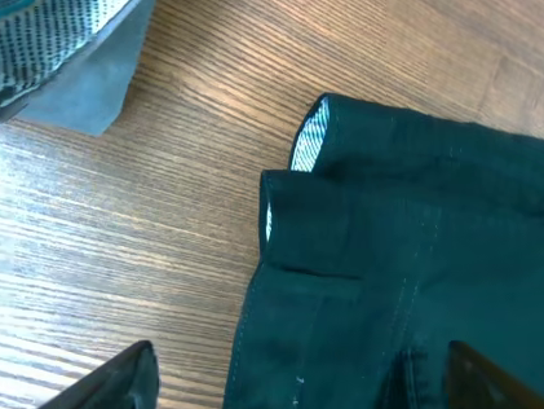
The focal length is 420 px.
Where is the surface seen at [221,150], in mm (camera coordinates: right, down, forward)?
(-23, -25, 197)

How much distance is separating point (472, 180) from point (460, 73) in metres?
0.06

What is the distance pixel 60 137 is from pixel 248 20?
0.10m

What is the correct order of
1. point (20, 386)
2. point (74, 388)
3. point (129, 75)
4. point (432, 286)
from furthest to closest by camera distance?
point (432, 286) > point (20, 386) > point (129, 75) > point (74, 388)

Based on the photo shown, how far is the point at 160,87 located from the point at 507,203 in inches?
7.70

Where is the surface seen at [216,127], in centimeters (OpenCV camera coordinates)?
(-2.5, -3.5, 19.6)

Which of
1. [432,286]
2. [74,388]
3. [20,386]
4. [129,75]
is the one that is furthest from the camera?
[432,286]

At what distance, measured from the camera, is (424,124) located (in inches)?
8.50

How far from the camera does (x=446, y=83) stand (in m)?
0.23

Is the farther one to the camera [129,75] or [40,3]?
[129,75]

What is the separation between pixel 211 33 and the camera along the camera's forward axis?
0.630 ft

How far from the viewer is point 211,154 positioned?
0.20 meters

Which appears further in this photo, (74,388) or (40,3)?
(40,3)

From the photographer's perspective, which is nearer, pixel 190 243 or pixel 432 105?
pixel 190 243

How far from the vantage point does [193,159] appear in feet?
0.64

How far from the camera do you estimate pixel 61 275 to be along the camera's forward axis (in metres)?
0.18

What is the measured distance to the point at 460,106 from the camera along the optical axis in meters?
0.23

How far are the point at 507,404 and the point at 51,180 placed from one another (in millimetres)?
178

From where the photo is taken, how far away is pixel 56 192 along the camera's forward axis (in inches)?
7.08

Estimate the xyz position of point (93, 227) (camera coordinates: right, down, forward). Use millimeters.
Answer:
(-76, 10, 185)

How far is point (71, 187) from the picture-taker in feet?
0.59

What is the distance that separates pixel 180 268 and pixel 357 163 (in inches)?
3.84

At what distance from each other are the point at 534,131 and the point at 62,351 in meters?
0.28
